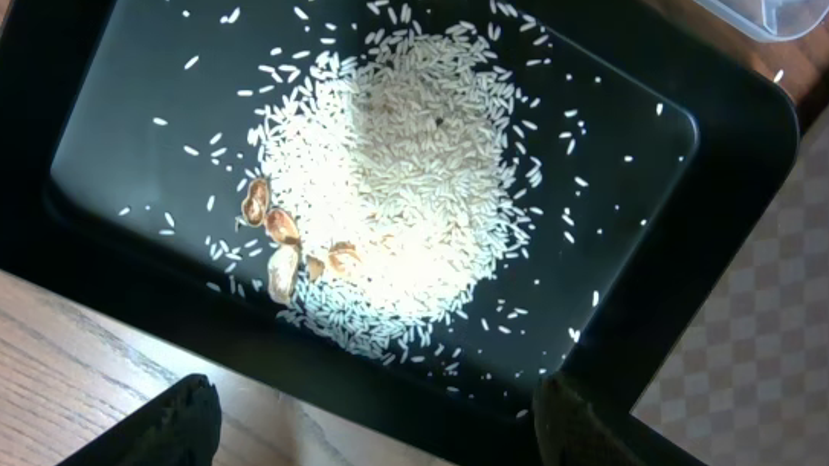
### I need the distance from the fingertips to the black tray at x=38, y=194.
about 185 mm

